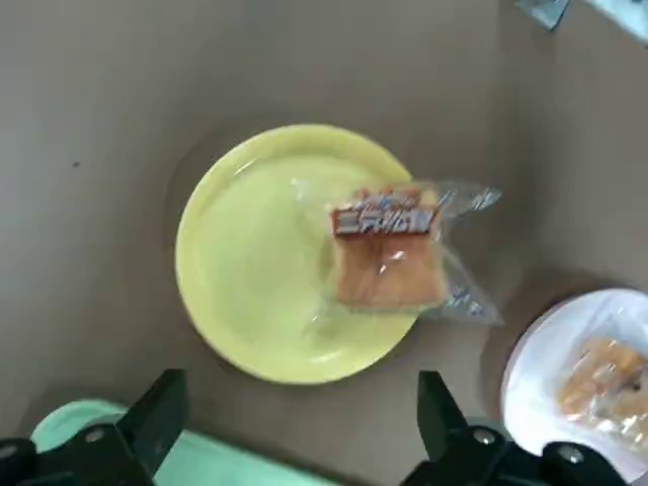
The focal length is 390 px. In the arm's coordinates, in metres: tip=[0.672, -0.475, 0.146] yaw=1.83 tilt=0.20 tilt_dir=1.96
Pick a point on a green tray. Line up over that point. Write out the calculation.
Green tray: at (198, 460)
Where the gripper would land: (281, 297)
Gap right in the image ≈ -0.065 m
Gap up in the image ≈ -0.125 m
Image right, in the arm's axes = (cos(yaw), sin(yaw)) = (cos(1.83), sin(1.83)) = (-0.256, 0.967)
Image up, in the arm's axes = (-sin(yaw), cos(yaw)) = (-0.967, -0.256)
Move = gap right × image right + gap up × image up = -0.065 × (-0.256, 0.967) + (-0.125) × (-0.967, -0.256) = (0.138, -0.031) m
New position = tip + move = (0.672, -0.475) + (0.138, -0.031) = (0.810, -0.506) m
Distance to move = √(0.138² + (-0.031)²) = 0.141 m
Lined up already (within 0.02 m)? 0.141 ≥ 0.02, so no
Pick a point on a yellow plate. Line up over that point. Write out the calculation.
Yellow plate: at (253, 265)
Where the gripper would land: (281, 297)
Gap right in the image ≈ -0.019 m
Gap up in the image ≈ 0.025 m
Image right, in the arm's axes = (cos(yaw), sin(yaw)) = (cos(1.83), sin(1.83)) = (-0.256, 0.967)
Image up, in the arm's axes = (-sin(yaw), cos(yaw)) = (-0.967, -0.256)
Move = gap right × image right + gap up × image up = -0.019 × (-0.256, 0.967) + 0.025 × (-0.967, -0.256) = (-0.019, -0.025) m
New position = tip + move = (0.672, -0.475) + (-0.019, -0.025) = (0.653, -0.500) m
Distance to move = √((-0.019)² + (-0.025)²) = 0.031 m
Lined up already (within 0.02 m)? 0.031 ≥ 0.02, so no
